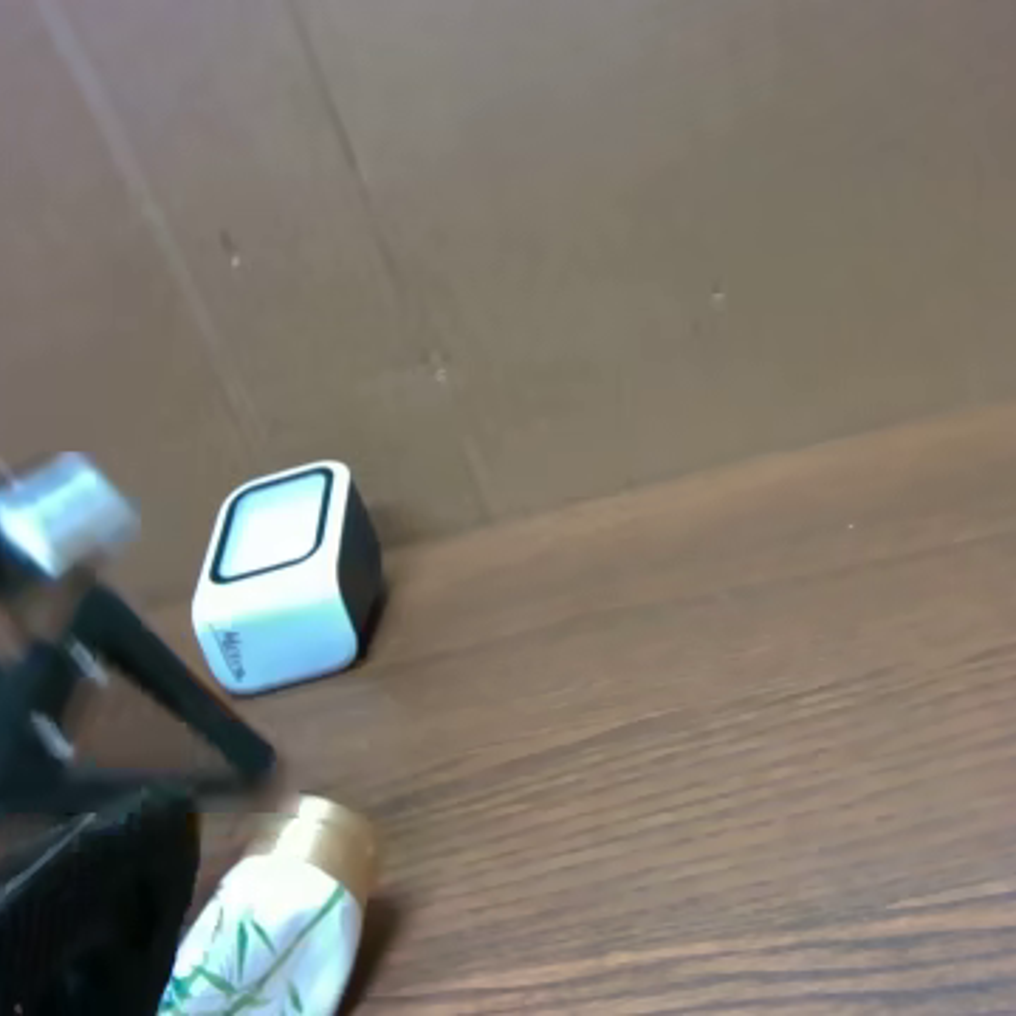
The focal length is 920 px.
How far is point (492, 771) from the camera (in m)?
0.409
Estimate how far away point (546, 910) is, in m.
0.330
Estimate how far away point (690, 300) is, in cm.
59.5
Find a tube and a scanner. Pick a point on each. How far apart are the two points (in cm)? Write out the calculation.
Tube: pixel (266, 932), depth: about 28.9 cm
Scanner: pixel (286, 577), depth: about 51.3 cm
Offset in the image plane: about 12.3 cm
Depth offset = 51.3 - 28.9 = 22.4 cm
Total distance = sqrt(offset in the image plane^2 + depth offset^2) = sqrt(12.3^2 + 22.4^2) = 25.6 cm
